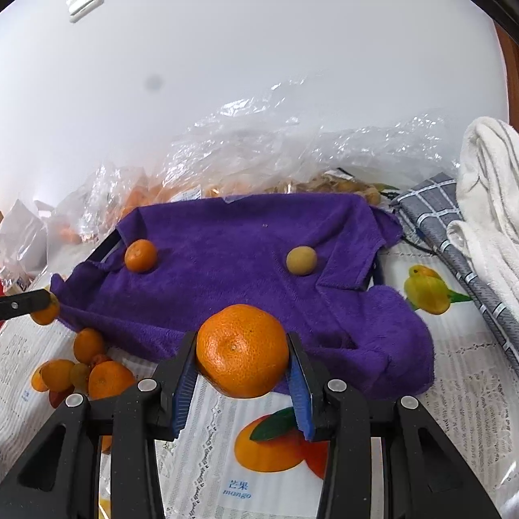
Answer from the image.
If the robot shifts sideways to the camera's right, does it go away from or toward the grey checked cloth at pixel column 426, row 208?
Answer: toward
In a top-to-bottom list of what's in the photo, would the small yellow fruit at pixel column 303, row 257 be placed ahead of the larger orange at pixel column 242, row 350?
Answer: yes
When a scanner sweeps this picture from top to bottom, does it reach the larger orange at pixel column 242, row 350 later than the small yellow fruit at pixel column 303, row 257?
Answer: yes
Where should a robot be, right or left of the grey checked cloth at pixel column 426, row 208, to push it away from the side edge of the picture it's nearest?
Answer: right
